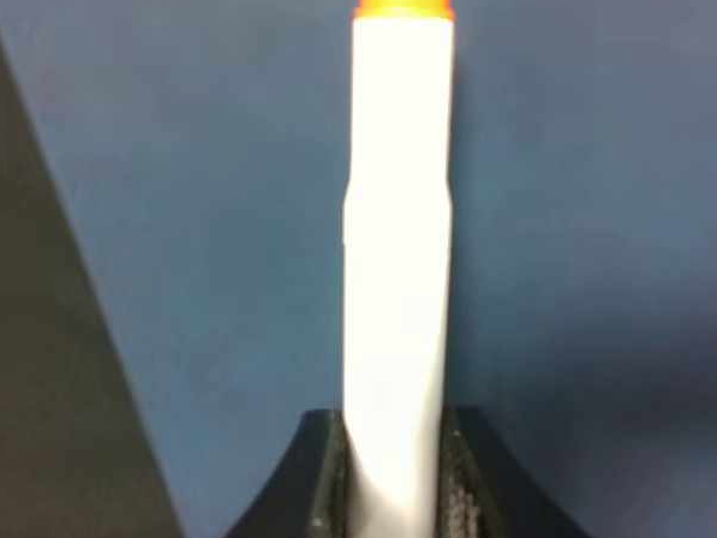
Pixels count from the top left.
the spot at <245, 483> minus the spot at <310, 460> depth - 6.9 centimetres
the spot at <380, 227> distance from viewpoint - 9.8 centimetres
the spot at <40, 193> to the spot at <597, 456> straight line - 13.2 centimetres
